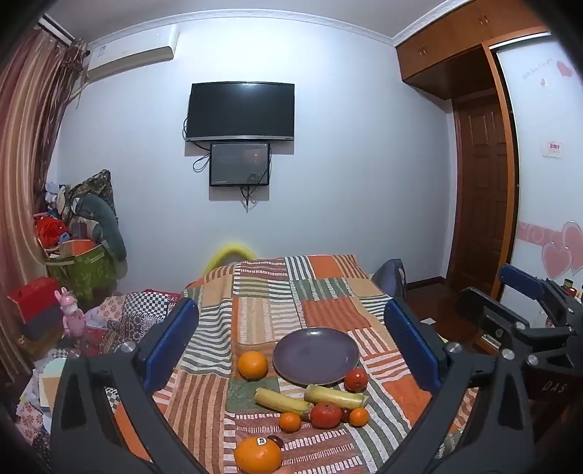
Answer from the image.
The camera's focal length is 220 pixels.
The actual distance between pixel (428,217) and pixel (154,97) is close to 259 centimeters.
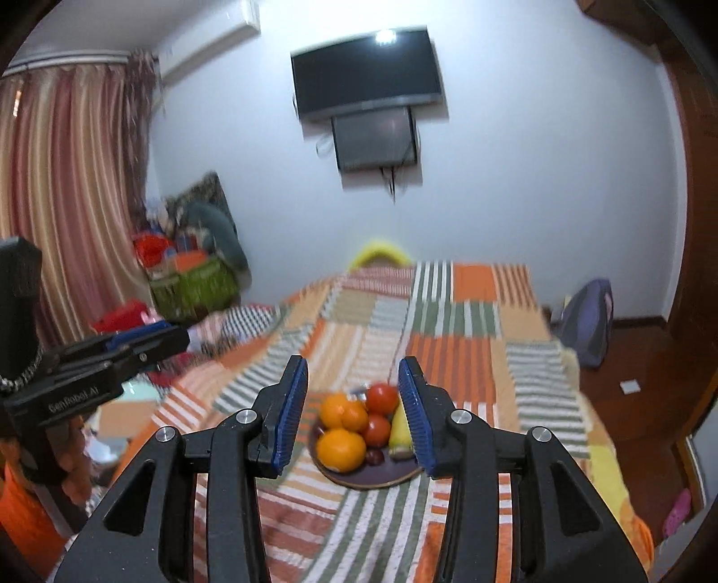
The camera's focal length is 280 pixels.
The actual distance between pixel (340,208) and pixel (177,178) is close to 129 centimeters.
